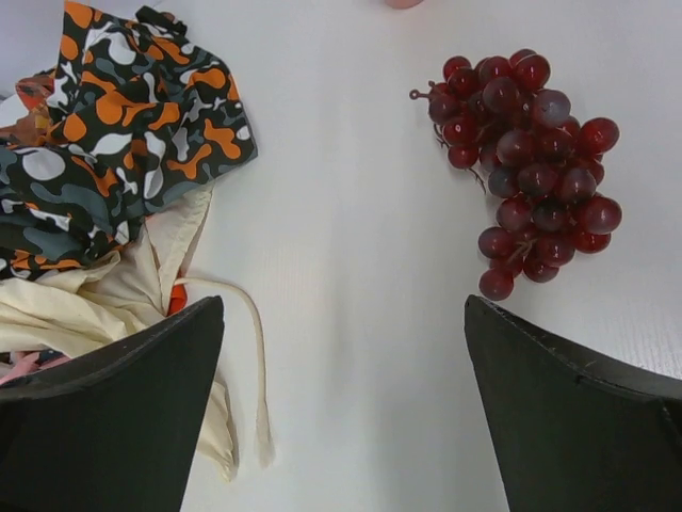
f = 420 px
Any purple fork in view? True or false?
false

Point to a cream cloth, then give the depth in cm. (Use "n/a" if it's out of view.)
136,280, 41.9 cm

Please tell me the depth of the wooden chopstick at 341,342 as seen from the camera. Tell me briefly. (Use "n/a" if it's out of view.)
n/a

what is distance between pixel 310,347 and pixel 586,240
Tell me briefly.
The distance separating pixel 310,347 and pixel 586,240 is roughly 21.0 cm.

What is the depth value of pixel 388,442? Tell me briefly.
From where the picture was taken, pixel 388,442 is about 28.8 cm away.

